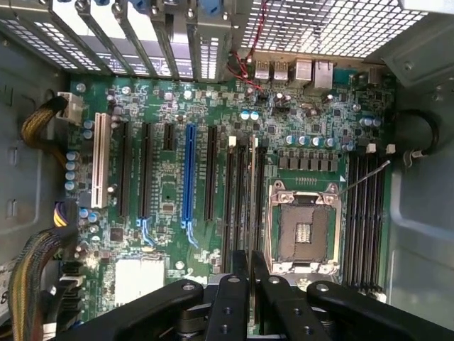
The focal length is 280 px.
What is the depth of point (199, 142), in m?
0.271
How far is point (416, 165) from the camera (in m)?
0.258
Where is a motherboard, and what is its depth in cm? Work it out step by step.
Pixel: (188, 173)
Edges: (70, 198), (342, 190)
Apparent span = √((342 - 70)² + (198 - 190)²) = 272 px
True span ≈ 26.5 cm
Distance = focal length · true span / apparent span = 280 · 26.5 / 272 = 27.3 cm
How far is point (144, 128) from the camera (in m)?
0.257
